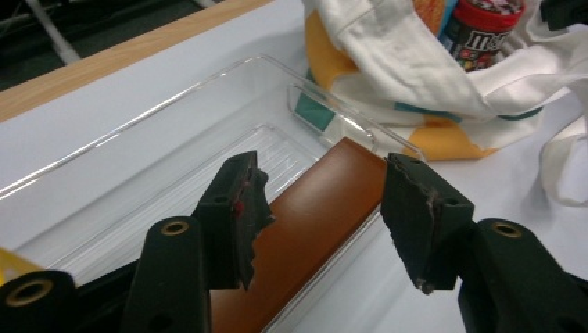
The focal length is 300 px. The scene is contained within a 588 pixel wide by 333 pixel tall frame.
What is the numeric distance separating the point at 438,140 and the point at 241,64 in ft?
0.576

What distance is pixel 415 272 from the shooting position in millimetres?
78

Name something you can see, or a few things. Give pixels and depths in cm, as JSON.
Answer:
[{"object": "bar", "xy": [326, 185], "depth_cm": 18.7}]

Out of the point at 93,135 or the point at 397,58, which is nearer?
the point at 397,58

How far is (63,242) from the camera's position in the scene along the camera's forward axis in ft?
0.746

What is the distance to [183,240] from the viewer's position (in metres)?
0.063

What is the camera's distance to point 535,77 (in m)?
0.203

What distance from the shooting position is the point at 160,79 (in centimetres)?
34.4

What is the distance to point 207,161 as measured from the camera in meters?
0.274

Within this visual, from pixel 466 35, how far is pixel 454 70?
142 mm

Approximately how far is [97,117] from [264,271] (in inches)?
10.35

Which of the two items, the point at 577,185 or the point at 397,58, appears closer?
the point at 397,58

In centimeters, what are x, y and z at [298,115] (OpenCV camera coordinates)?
(0.5, -5.0, 29.6)

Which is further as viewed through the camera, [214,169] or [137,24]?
[137,24]

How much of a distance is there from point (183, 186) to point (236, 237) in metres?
0.203

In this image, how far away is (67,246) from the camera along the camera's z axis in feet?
0.739

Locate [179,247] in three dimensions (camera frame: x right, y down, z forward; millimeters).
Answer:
(-23, 16, 61)

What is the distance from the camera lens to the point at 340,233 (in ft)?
0.553
